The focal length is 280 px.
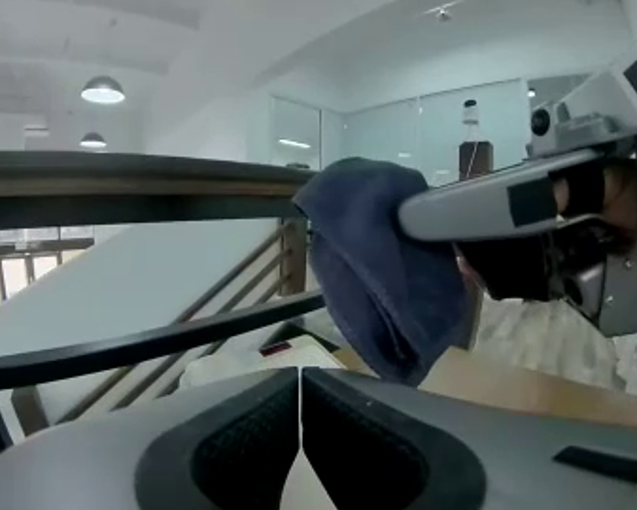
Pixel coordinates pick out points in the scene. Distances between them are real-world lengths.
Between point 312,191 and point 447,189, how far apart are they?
7.8 centimetres

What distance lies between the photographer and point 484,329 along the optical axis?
255.1cm

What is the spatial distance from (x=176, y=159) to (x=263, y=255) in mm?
2131

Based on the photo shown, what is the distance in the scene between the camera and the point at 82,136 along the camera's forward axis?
18.047 feet

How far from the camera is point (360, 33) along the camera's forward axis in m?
2.09

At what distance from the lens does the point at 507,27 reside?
2.80 m

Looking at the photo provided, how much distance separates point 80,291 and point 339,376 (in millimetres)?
2117

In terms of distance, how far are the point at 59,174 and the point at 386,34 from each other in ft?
16.44

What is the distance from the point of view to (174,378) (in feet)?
6.38

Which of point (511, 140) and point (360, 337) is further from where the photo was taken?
point (511, 140)

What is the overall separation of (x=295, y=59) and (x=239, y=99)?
3.410ft

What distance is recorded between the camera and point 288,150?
14.912 ft

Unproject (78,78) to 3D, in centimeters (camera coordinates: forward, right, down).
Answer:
(424.7, -509.9, -372.0)

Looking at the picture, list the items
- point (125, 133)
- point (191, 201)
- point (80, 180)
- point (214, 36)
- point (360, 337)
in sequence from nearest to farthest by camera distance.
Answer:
1. point (360, 337)
2. point (80, 180)
3. point (191, 201)
4. point (214, 36)
5. point (125, 133)

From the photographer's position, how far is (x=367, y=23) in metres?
1.93

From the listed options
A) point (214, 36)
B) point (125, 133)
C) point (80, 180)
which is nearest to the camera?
point (80, 180)

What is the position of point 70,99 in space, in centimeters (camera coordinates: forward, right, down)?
(474.1, -577.7, -359.0)

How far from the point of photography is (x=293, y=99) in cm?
421.6

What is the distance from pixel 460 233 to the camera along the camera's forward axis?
13.1 centimetres

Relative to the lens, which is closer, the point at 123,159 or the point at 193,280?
the point at 123,159

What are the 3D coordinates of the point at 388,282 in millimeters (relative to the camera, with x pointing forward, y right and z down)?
(140, 35, 14)

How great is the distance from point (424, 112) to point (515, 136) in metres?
1.41

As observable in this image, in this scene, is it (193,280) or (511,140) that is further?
(511,140)
